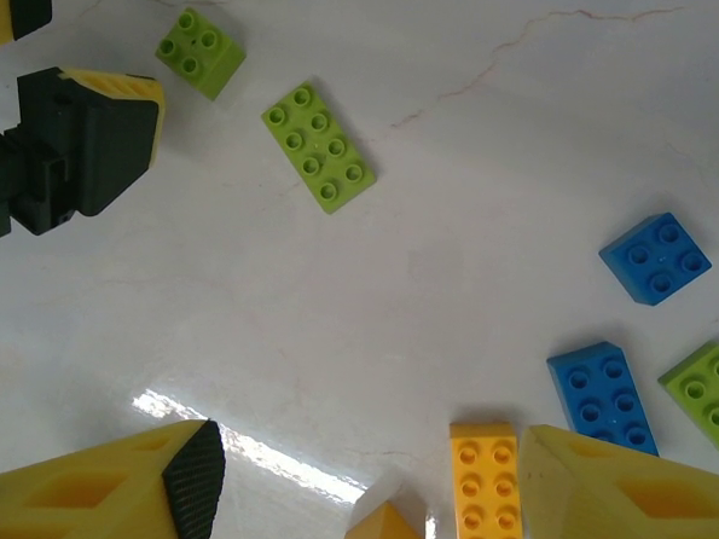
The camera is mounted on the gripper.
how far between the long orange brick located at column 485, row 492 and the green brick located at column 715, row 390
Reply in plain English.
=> Best guess: 4.7 inches.
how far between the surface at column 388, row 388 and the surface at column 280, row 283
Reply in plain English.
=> Best guess: 3.2 inches.
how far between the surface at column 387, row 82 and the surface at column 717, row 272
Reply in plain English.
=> Best guess: 7.5 inches.
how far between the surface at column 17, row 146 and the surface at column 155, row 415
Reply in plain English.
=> Best guess: 6.5 inches.
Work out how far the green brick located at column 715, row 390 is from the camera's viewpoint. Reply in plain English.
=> The camera is 8.7 inches from the green brick located at column 715, row 390.
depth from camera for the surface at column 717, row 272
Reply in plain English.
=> Around 9.0 inches.
